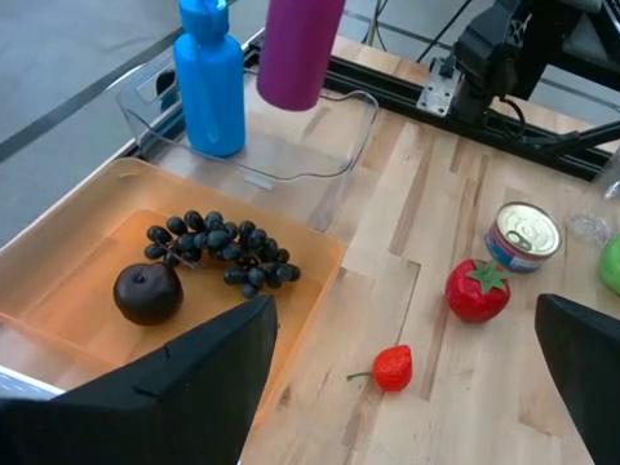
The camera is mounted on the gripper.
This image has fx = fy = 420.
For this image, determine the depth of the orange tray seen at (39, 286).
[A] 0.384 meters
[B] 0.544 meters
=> [A] 0.384 meters
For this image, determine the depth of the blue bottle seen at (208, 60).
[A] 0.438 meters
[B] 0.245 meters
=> [A] 0.438 meters
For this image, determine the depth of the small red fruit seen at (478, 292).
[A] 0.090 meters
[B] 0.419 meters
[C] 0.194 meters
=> [B] 0.419 meters
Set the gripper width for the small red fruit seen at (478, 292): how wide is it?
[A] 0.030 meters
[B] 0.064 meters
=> [B] 0.064 meters
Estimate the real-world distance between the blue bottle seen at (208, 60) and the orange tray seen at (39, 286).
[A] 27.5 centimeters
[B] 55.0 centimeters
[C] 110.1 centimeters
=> [A] 27.5 centimeters
